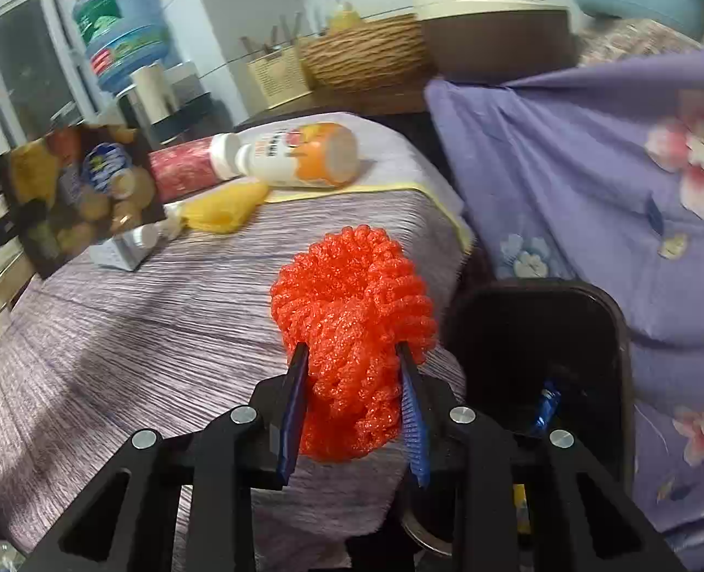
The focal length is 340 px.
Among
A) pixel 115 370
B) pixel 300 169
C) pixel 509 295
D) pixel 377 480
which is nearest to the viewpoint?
pixel 377 480

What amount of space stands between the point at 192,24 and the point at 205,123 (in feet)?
1.053

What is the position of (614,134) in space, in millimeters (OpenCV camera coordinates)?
(335, -186, 296)

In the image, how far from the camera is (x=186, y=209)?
0.328 meters

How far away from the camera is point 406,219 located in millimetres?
233

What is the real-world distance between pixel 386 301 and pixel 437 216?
0.164 m

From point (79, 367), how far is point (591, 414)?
54.0 centimetres

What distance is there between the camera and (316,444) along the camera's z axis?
0.102m

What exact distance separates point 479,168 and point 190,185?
441 mm

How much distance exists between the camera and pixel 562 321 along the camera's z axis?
354 millimetres

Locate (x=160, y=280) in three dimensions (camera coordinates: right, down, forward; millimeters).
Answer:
(-179, -3, 277)

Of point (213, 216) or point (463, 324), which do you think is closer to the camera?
point (213, 216)

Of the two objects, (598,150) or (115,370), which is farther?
(598,150)

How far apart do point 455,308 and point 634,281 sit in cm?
26.6

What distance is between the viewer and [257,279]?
23.2 cm

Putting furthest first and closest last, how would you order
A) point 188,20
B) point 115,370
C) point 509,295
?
point 188,20 → point 509,295 → point 115,370

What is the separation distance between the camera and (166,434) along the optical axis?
0.153 metres

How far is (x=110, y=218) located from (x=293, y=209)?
0.160 meters

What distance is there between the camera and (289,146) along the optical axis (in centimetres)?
27.7

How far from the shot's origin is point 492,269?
561 millimetres

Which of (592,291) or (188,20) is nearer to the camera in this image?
(592,291)

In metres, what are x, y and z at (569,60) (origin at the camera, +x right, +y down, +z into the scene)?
(0.349, -0.353, 0.359)

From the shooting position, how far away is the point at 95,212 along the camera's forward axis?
0.186m
